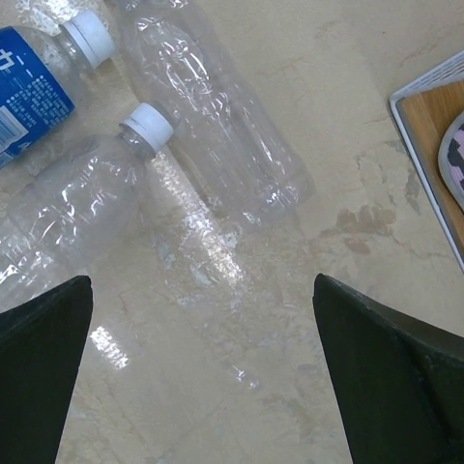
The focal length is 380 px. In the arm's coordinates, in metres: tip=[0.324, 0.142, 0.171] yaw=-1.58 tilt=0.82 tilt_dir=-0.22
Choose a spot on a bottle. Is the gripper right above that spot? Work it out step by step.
Bottle: at (14, 86)
Where the gripper would land: (161, 243)
Error right in the image ≈ -0.090 m
Error up in the image ≈ 0.099 m
Image right, in the arm's axes = (cos(yaw), sin(yaw)) = (cos(-1.58), sin(-1.58)) = (-0.009, -1.000)
Image up, in the arm's axes = (-sin(yaw), cos(yaw)) = (1.000, -0.009)
Move = error right · image right + error up · image up = -0.090 · (-0.009, -1.000) + 0.099 · (1.000, -0.009) = (0.100, 0.089) m
New position = tip + move = (0.324, 0.142) + (0.100, 0.089) = (0.424, 0.231) m
Distance to move = √(0.100² + 0.089²) = 0.134 m
Lined up (within 0.02 m)? 0.134 ≥ 0.02, so no
